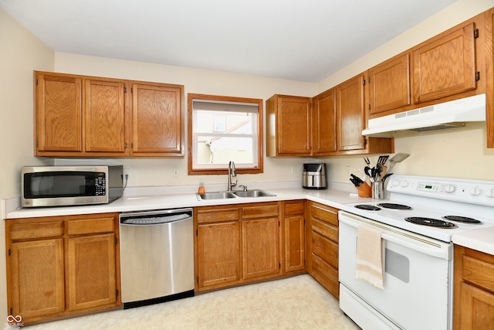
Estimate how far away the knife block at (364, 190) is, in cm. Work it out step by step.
Edge pixels: (364, 182), (364, 198)
Actual size ≈ 16.7 cm
Size in the image = 198 − 182 = 16 px
Focal length ≈ 220 px
Depth = focal length × actual size / size in the image = 220 × 16.7 / 16 = 229.6 cm
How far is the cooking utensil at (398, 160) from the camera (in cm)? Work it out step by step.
Edge pixels: (387, 173), (407, 153)
Actual size ≈ 26.9 cm
Size in the image = √((407 − 387)² + (173 − 153)²) = 28 px
Depth = focal length × actual size / size in the image = 220 × 26.9 / 28 = 211.4 cm
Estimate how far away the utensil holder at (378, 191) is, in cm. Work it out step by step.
Edge pixels: (377, 180), (377, 199)
Actual size ≈ 18.7 cm
Size in the image = 199 − 180 = 19 px
Depth = focal length × actual size / size in the image = 220 × 18.7 / 19 = 216.5 cm
